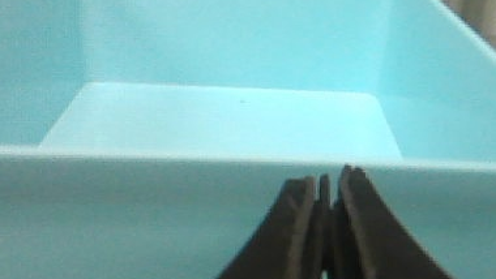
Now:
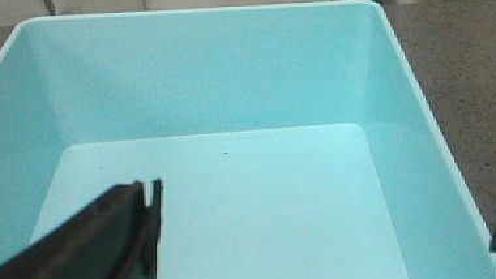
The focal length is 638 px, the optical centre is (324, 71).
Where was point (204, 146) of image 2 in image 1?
[222, 96]
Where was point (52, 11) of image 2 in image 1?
hidden
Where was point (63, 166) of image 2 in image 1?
[83, 95]
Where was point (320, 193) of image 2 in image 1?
[335, 135]
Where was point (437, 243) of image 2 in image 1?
[458, 124]
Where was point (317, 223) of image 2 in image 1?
[332, 154]
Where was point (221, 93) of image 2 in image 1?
[245, 45]
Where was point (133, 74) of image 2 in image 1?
[165, 15]
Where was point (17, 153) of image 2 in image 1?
[49, 50]
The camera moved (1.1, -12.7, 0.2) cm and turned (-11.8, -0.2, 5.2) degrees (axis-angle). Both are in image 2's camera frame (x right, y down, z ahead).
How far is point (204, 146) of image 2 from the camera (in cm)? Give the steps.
Same point in image 1: (222, 96)
Lens distortion: small
With the camera's turn undone = (222, 96) rotated by (11.8, 0.2, -5.2) degrees = (220, -27)
Parallax in y = -27 - 146 = -173 px
Pixels from centre = -27 - 71 = -98 px
Depth = (focal length * move down - pixels from centre * move ahead) / parallax = (638 * (-12.7) - (-98) * 0.2) / (-173) = (-8102.6 - (-19.6)) / (-173) = -8083 / (-173) = 46.7 cm
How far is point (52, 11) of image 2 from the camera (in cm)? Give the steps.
Same point in image 1: hidden, so can't triangulate
Depth ~ 64.3 cm
